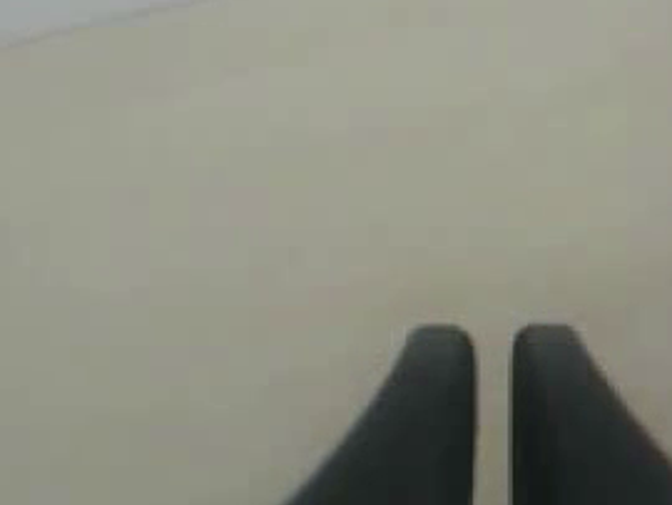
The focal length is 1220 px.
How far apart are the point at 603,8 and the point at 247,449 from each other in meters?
0.287

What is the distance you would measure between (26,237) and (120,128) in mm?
87

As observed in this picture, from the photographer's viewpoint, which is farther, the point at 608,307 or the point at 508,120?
the point at 508,120

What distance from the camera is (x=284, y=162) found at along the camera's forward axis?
0.558 m

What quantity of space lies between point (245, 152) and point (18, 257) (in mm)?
107

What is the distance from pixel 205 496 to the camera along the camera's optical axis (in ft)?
1.339

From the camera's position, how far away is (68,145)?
0.645 meters

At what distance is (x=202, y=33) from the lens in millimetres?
704

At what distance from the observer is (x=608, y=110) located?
50.4 cm

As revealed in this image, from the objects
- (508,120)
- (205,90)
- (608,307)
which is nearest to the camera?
(608,307)

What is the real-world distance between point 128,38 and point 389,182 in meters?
0.275

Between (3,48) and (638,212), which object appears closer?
(638,212)

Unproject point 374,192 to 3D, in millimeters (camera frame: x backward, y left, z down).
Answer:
(-514, -16, -25)

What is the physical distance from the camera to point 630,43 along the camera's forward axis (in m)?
0.542

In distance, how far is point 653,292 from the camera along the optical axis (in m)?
0.408

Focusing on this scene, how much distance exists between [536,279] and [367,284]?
6.7 centimetres

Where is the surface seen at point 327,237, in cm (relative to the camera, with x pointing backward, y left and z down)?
(-50.0, 0.3, -0.6)

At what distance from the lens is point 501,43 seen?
58.2 cm

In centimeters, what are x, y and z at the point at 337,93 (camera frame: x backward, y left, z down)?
(-59.5, 0.0, -7.7)

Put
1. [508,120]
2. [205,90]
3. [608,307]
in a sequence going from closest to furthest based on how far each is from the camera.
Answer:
1. [608,307]
2. [508,120]
3. [205,90]

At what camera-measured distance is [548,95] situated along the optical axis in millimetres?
528
